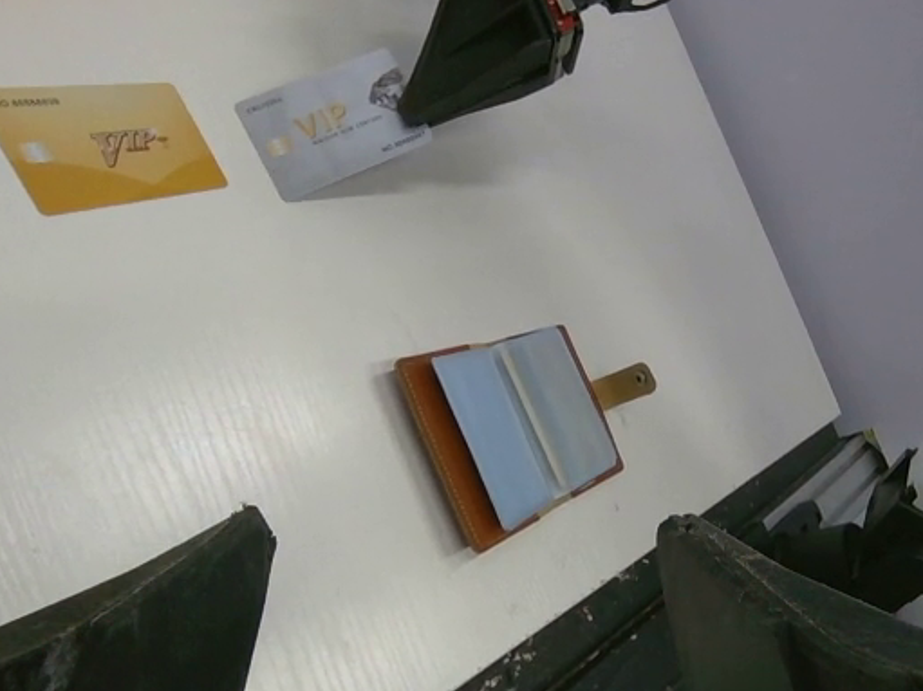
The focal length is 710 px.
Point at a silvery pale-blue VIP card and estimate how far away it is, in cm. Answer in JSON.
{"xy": [322, 128], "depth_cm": 35.5}
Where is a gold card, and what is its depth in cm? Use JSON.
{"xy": [85, 147], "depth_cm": 28.8}
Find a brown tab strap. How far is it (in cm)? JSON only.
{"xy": [627, 385], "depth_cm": 45.9}
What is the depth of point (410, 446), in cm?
35.5
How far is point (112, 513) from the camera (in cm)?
25.5
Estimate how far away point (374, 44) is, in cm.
42.6
